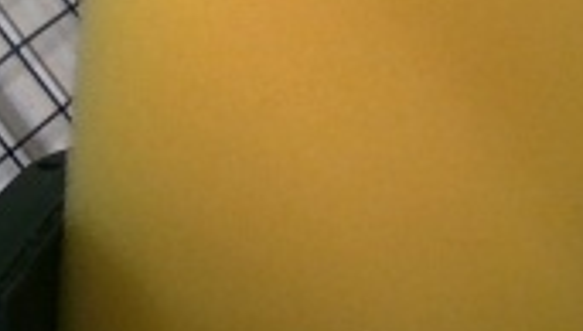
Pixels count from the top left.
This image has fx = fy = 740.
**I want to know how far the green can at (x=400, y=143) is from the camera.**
not in frame

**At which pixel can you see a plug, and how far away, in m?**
can't see any plug

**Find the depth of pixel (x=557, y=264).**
0.072 metres

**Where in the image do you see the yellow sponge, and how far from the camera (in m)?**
(x=397, y=168), 0.071 metres

